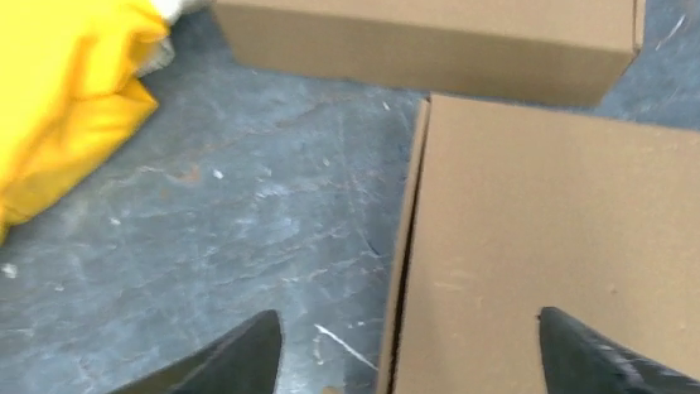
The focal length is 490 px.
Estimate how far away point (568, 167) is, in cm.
26.9
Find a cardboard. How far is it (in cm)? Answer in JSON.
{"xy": [660, 232], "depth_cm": 26.1}
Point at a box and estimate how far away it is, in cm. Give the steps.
Location: (520, 27)
Edge pixels: (223, 30), (642, 30)
Size in pixels = 642 − 223 = 419 px
True size ≈ 25.8 cm
Depth = focal length × true size / size in pixels = 490 × 25.8 / 419 = 30.2 cm
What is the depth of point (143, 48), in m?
0.290
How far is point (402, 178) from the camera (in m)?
0.334
